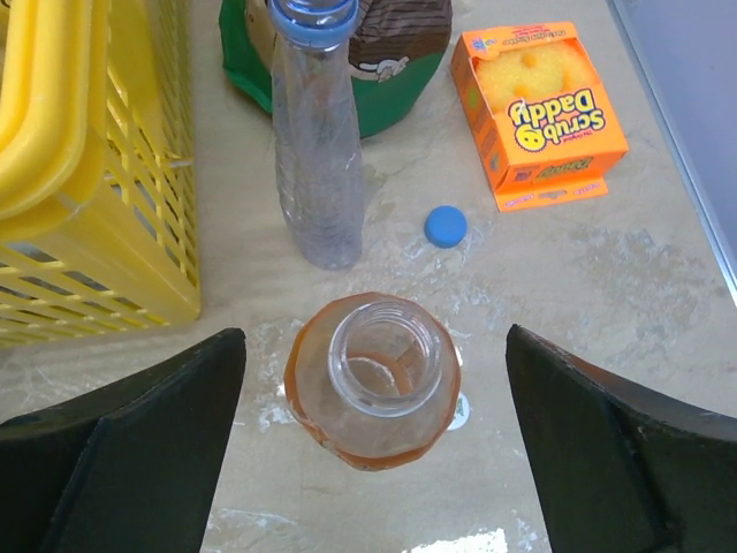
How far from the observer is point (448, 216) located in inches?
14.06

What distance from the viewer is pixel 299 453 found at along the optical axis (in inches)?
12.05

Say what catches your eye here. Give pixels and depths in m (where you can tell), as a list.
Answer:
- orange label (379, 462): 0.146 m
- clear upright plastic bottle (316, 161)
- beige marbled table (599, 300): 0.359 m
- small round blue plastic cap (446, 227): 0.355 m

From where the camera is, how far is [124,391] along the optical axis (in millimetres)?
91

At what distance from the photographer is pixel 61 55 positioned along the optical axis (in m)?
0.105

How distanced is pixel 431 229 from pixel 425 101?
13.1 centimetres

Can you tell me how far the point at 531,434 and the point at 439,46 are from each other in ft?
0.914

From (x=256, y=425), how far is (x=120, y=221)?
191 millimetres

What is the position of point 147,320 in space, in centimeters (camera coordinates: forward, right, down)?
(28.9, -14.8, 2.4)

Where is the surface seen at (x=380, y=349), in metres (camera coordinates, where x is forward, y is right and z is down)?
(0.129, 0.001, 0.019)

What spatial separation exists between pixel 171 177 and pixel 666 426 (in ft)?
0.874

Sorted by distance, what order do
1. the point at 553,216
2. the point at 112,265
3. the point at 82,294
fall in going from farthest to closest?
the point at 553,216, the point at 82,294, the point at 112,265

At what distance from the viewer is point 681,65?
446 mm

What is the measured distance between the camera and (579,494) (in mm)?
95

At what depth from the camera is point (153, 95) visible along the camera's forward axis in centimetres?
24.1

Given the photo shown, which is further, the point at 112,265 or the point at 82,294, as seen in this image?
the point at 82,294

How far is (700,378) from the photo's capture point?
34.6cm

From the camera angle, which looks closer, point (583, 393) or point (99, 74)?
point (583, 393)
